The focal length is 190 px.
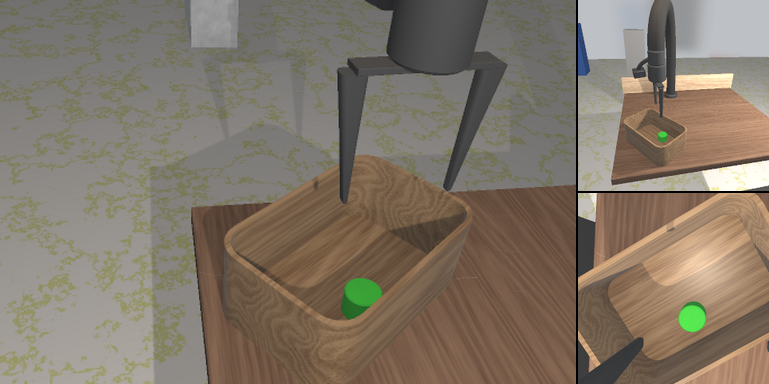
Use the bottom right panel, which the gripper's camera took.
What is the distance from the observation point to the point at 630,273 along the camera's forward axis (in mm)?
301

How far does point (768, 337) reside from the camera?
19.3cm

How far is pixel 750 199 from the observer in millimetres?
181

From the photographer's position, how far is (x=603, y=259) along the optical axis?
30.8cm

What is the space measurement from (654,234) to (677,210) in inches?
4.00

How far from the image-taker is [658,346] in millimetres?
309

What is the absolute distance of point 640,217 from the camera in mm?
289

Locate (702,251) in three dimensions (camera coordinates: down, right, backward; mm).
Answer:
(-54, 43, -278)

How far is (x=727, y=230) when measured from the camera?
0.267 m

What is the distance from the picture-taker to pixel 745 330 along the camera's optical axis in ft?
0.750

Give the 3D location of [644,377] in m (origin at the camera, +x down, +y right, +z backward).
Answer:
(0.118, -0.037, -0.268)

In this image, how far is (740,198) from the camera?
0.190 meters

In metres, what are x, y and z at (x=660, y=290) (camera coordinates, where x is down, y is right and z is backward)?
(0.003, -0.018, -0.296)
